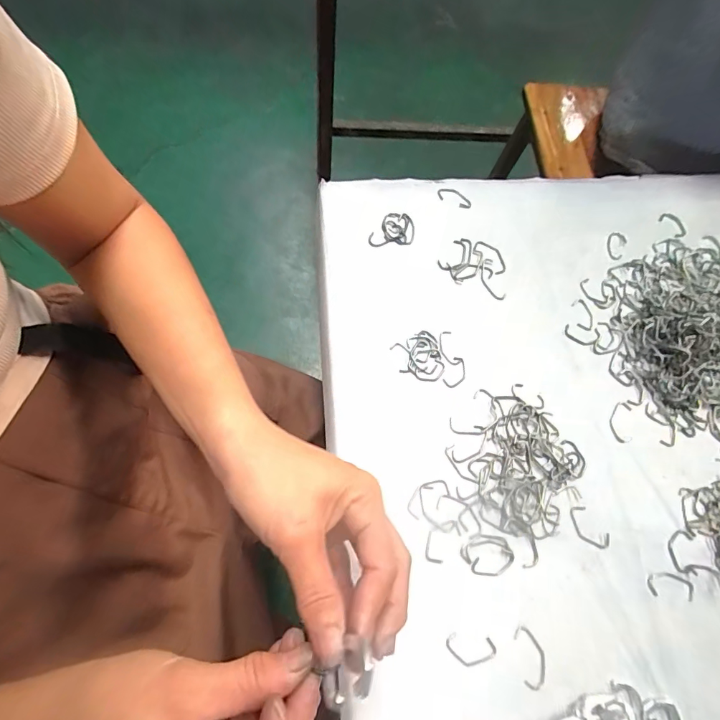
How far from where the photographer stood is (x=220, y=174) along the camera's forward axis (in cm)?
174.5

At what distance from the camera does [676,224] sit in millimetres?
457

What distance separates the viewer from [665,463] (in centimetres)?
36.0

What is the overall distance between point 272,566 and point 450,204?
0.424m

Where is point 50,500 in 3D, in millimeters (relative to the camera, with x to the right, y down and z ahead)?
(-216, 98, 291)

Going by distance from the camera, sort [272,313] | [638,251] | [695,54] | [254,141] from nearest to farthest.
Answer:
1. [638,251]
2. [695,54]
3. [272,313]
4. [254,141]

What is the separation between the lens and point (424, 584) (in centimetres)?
31.0

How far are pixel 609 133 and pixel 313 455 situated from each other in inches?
28.66

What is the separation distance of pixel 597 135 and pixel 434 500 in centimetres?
69.1

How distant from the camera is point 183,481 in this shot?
0.394m

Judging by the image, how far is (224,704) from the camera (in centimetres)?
17.5

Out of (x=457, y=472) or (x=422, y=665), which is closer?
(x=422, y=665)

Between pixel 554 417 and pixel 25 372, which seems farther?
pixel 554 417

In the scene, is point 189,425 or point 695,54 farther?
point 695,54

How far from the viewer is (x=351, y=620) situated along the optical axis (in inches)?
7.40

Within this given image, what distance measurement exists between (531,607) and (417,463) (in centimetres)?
13.2

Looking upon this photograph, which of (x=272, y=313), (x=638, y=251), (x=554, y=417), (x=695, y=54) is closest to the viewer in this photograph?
(x=554, y=417)

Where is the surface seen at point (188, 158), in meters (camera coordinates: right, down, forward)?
(-0.734, -0.863, 1.780)

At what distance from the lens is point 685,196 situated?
472 millimetres

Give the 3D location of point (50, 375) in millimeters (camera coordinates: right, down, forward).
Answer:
(-230, 11, 309)

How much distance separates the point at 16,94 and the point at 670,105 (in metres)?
0.732

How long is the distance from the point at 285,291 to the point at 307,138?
0.561 m

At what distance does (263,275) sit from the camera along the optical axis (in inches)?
54.56
